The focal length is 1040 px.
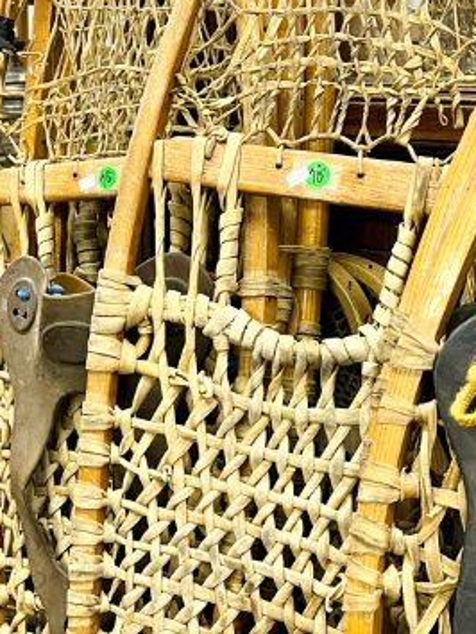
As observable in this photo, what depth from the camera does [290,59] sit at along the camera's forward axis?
101cm

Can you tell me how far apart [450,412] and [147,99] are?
1.44 feet

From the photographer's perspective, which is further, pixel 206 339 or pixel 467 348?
pixel 206 339

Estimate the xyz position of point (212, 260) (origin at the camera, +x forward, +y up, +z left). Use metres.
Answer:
(1.09, 0.06, 0.03)

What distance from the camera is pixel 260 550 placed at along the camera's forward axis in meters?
1.03

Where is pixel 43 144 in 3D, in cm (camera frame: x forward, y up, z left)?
(125, 21, 24)

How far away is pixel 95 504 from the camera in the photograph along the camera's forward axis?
1042mm

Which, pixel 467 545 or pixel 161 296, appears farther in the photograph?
pixel 161 296

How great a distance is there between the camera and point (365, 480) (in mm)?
876

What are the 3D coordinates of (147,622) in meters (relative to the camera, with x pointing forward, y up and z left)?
(1.03, -0.31, 0.09)

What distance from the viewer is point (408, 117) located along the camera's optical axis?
1.04m

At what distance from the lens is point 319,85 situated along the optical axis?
101 centimetres

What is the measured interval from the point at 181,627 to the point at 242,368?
263 mm

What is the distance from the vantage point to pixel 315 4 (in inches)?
41.2

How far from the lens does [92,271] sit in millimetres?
1207

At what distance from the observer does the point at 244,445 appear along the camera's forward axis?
979 millimetres

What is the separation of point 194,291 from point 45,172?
0.25m

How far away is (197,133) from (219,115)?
5 cm

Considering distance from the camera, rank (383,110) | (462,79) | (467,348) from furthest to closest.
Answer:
(383,110), (462,79), (467,348)

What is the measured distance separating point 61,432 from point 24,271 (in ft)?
0.59

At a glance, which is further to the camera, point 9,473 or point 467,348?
point 9,473

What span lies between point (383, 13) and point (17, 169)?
0.44 m

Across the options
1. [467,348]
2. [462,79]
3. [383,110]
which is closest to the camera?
[467,348]
